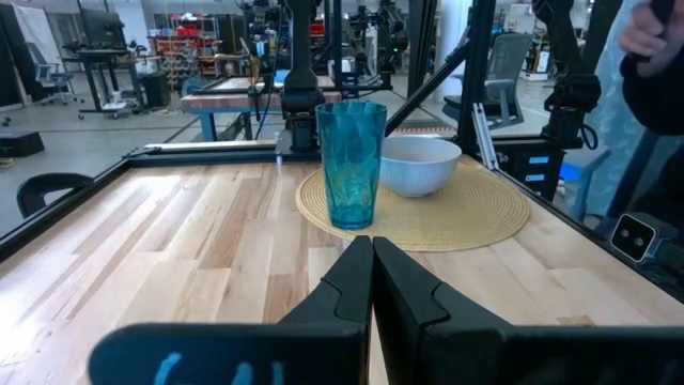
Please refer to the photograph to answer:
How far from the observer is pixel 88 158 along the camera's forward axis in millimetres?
3030

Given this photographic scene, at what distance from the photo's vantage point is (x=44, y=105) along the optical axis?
15.692 ft

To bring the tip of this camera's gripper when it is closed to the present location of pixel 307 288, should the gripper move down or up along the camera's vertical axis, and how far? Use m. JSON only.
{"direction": "down", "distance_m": 0.081}

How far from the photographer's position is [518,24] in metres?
3.845

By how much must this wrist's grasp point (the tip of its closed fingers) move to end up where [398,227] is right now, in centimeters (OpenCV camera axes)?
(6.5, 2.6, 37.8)

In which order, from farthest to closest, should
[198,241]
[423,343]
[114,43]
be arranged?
[114,43] → [198,241] → [423,343]

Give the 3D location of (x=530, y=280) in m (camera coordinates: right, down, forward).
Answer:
(0.203, 0.093, 0.375)

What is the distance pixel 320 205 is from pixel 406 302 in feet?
1.588

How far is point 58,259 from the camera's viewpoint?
1.399ft

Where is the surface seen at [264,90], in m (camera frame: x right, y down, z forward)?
(-0.395, -0.517, 1.704)

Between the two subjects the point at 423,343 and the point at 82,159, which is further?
the point at 82,159

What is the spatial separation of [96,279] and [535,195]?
2.088ft

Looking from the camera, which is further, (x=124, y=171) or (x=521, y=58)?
(x=521, y=58)

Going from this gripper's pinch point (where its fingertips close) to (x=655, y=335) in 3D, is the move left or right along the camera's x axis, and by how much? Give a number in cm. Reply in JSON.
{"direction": "right", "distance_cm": 2.2}

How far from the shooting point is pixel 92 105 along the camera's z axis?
4.573 m

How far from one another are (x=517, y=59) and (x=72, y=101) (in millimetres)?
5595

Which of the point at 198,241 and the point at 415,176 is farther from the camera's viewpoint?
the point at 415,176

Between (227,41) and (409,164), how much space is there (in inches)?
175.71

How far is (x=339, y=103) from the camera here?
46.4 cm

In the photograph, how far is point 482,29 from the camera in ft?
2.219

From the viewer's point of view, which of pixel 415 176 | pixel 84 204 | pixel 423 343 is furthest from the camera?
pixel 84 204

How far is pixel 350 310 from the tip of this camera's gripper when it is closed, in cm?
4.9

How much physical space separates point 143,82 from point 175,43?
633 mm

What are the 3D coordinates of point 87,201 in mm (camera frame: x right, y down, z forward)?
(-437, 11, 581)

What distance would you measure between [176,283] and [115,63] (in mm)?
5019

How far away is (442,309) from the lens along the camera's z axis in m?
0.062

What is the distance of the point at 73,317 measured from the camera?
336mm
